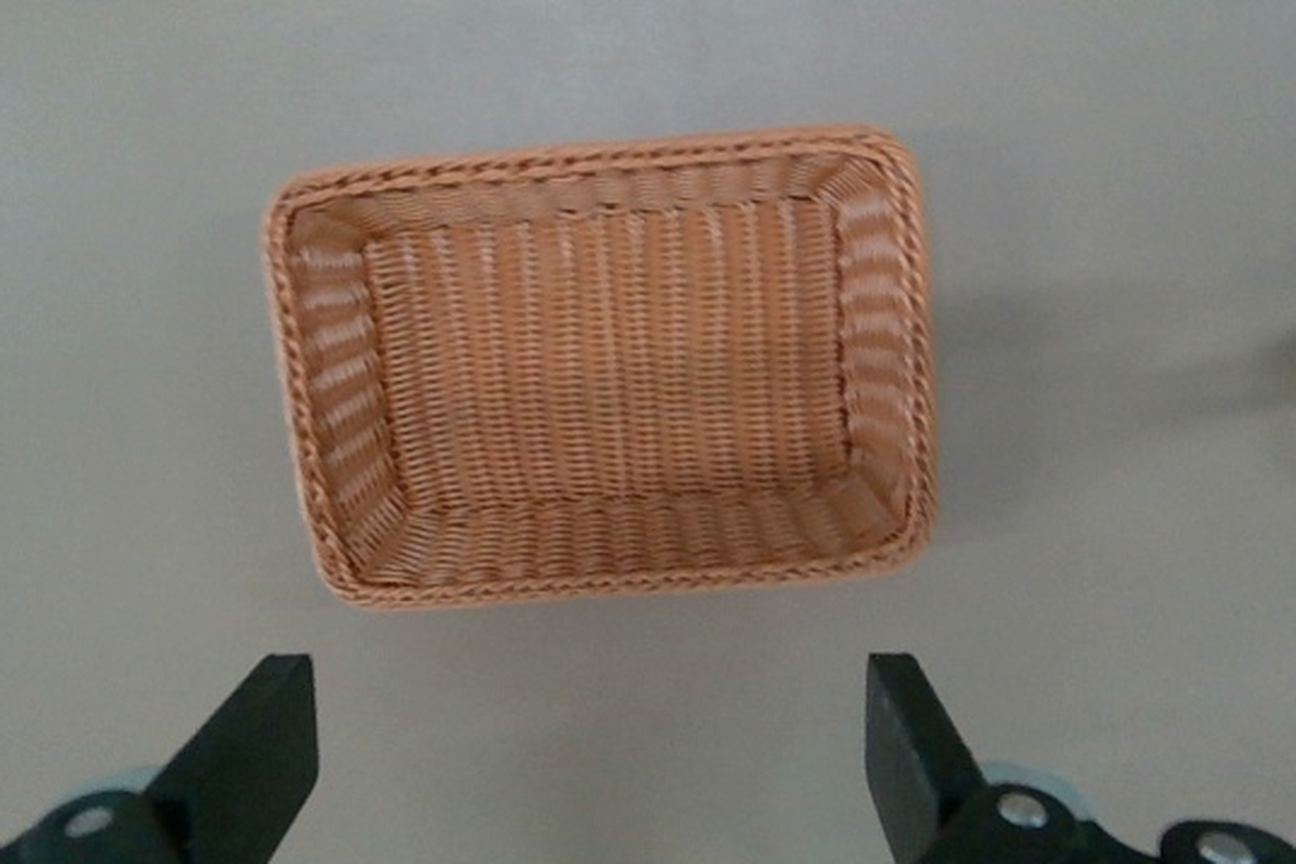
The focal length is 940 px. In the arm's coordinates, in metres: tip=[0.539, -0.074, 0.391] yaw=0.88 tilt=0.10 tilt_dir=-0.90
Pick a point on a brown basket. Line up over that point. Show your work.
Brown basket: at (631, 365)
Spot straight below the gripper: (648, 305)
Gap right in the picture ~ -0.010 m
Gap up in the picture ~ -0.035 m
Picture right, in the arm's axes = (cos(yaw), sin(yaw)) = (cos(0.88), sin(0.88)) = (0.637, 0.771)
Picture up, in the arm's axes = (-sin(yaw), cos(yaw)) = (-0.771, 0.637)
Move = gap right * picture right + gap up * picture up = -0.010 * (0.637, 0.771) + (-0.035) * (-0.771, 0.637) = (0.021, -0.030) m
Goal = tip + move = (0.539, -0.074) + (0.021, -0.030) = (0.560, -0.104) m
Distance to move = sqrt(0.021**2 + (-0.030)**2) = 0.037 m
Lined up before moving (within 0.02 m)? 0.037 >= 0.02, so no
